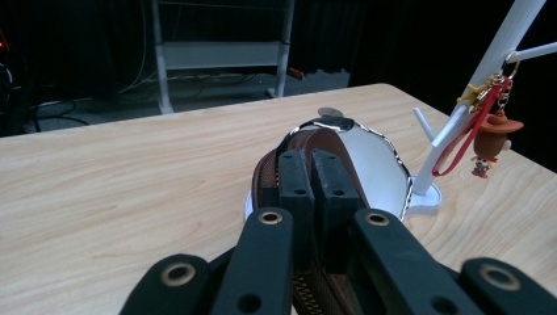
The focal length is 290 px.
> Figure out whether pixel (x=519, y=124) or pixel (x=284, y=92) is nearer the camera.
pixel (x=519, y=124)
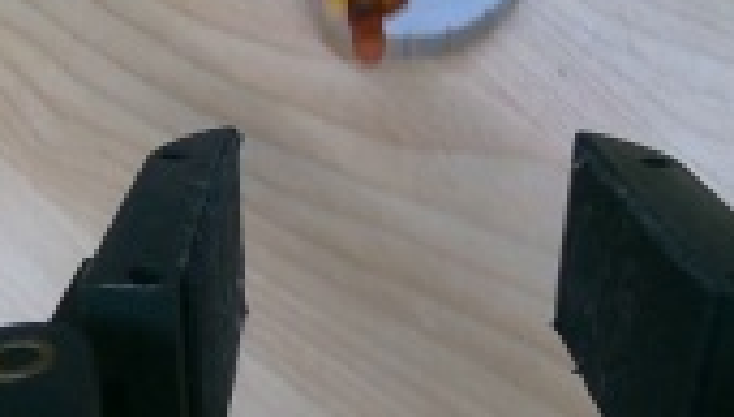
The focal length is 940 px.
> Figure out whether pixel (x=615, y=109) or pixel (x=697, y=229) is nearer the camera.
pixel (x=697, y=229)
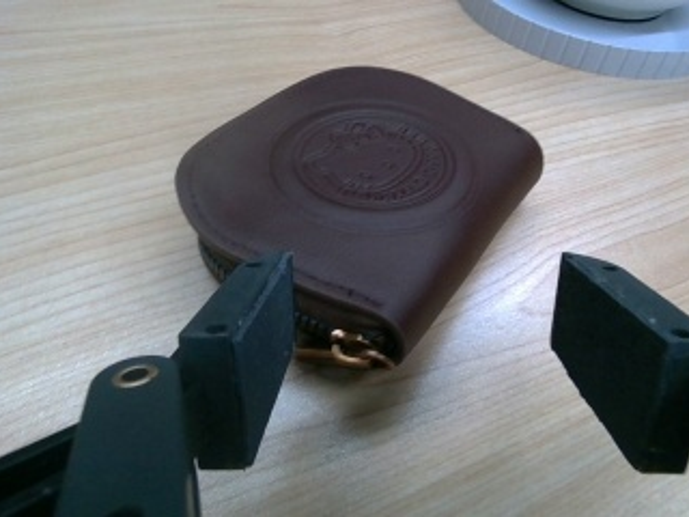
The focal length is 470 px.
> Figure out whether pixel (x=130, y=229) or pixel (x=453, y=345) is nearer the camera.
pixel (x=453, y=345)
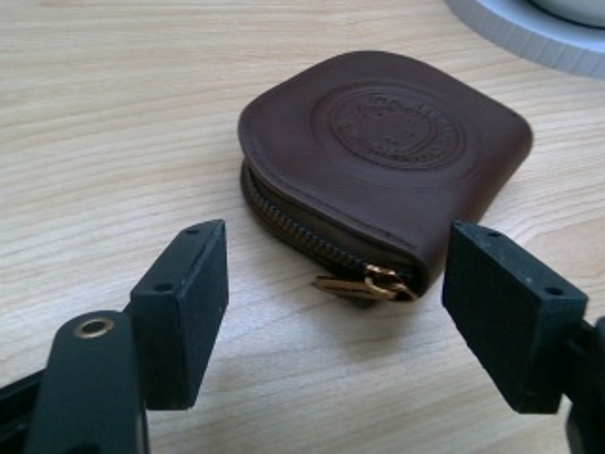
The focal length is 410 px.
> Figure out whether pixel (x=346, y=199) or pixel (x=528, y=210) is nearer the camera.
pixel (x=346, y=199)
